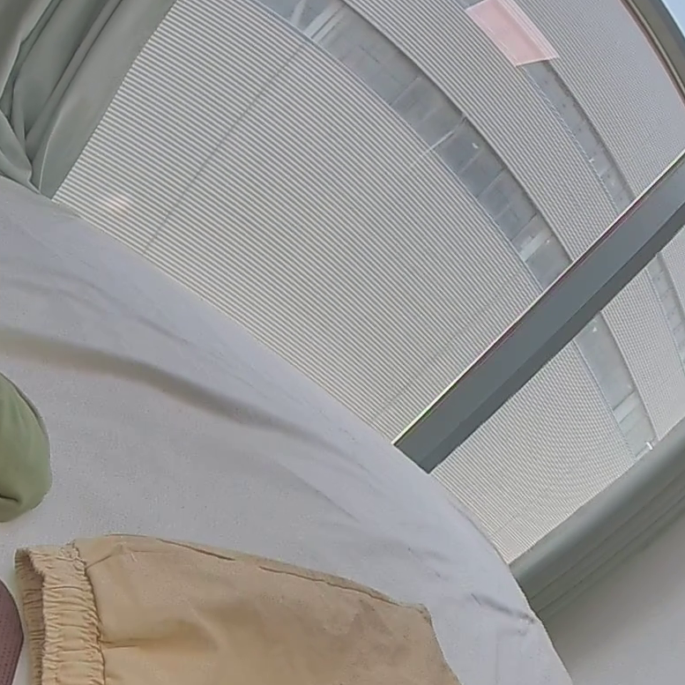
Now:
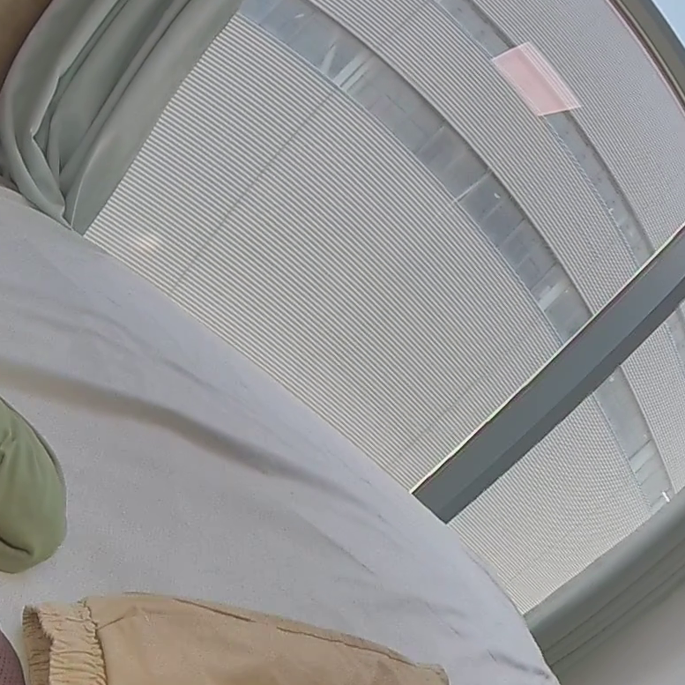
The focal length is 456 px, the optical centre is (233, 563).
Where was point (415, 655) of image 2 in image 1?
[398, 595]
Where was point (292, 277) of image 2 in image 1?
[266, 231]
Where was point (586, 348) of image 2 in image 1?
[565, 296]
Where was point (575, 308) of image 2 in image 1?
[556, 257]
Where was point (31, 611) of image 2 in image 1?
[23, 553]
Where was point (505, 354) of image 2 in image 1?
[484, 303]
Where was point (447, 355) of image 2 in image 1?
[425, 305]
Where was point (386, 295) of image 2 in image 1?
[362, 246]
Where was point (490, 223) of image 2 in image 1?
[466, 172]
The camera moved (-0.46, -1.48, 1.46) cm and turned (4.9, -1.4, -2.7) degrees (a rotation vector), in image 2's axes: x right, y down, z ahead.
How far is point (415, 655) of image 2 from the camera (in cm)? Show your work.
Match in image 1: (398, 595)
Lens distortion: too large to triangulate
Depth ≈ 52.1 cm
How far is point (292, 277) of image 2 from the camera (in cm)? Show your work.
Match in image 1: (266, 231)
Lens distortion: too large to triangulate
Depth ≈ 103.8 cm
